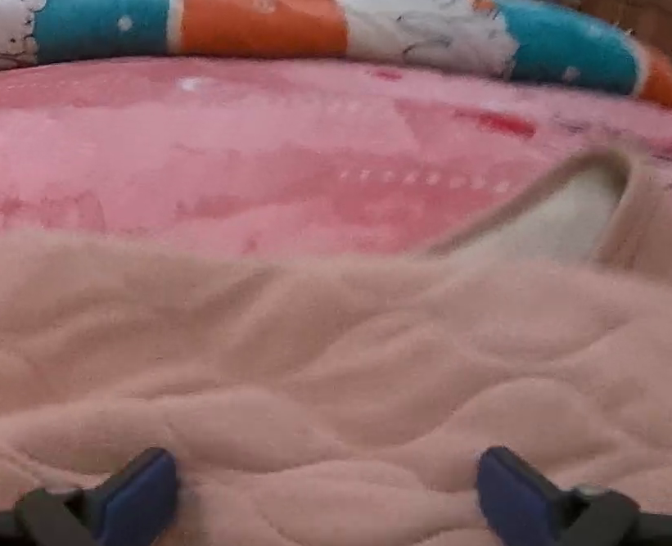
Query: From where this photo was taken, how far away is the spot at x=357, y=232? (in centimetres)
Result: I'd say 34.3 cm.
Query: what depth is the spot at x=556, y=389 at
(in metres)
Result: Its depth is about 0.144 m.
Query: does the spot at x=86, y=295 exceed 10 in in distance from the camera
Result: no
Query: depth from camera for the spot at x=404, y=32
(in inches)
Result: Looks like 31.6 in.
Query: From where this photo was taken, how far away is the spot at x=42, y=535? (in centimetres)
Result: Around 7.5 cm.
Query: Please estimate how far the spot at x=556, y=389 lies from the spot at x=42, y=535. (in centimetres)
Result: About 12.0 cm apart.
